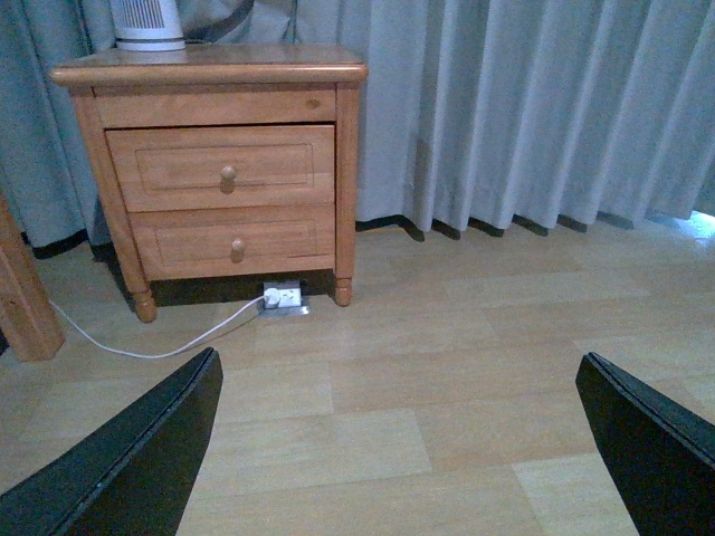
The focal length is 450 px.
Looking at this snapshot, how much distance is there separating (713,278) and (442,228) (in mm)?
691

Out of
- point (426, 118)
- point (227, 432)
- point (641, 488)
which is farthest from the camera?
point (426, 118)

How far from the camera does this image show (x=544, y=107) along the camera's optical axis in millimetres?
1135

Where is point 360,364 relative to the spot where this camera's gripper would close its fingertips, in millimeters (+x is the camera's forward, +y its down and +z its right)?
(736, 148, -3)

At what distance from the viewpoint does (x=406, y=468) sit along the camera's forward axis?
64.9 centimetres

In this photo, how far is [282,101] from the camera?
72.6cm

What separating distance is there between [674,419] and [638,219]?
1.457 metres

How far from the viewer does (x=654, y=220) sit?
140.6cm

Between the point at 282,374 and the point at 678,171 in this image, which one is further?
the point at 678,171

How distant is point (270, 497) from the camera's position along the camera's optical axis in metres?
0.605

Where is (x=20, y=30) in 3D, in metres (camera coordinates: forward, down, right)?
(0.907, -0.499, -0.689)

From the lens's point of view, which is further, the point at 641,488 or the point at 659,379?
the point at 659,379

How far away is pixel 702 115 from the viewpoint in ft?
3.774

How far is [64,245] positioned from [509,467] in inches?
48.46

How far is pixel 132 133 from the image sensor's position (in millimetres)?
714

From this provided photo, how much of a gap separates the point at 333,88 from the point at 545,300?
660mm

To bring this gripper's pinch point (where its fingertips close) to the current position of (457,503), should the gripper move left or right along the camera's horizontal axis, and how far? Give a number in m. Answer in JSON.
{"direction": "right", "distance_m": 0.128}

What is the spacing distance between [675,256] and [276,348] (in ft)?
3.598

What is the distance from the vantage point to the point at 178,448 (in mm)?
81

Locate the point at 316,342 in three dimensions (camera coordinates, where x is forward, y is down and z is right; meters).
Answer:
(0.889, 0.135, -0.080)

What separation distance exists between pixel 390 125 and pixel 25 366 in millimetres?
935

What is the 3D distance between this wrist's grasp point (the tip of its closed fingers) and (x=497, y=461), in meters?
0.643

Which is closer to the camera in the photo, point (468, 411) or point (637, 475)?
point (637, 475)

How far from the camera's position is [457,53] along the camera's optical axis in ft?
3.399

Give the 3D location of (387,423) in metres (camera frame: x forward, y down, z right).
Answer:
(0.718, 0.241, 0.048)

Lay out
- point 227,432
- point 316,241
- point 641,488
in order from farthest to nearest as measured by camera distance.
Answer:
point 316,241 > point 227,432 > point 641,488

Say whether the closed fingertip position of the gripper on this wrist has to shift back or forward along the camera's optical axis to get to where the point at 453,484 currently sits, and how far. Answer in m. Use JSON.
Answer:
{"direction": "forward", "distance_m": 0.526}
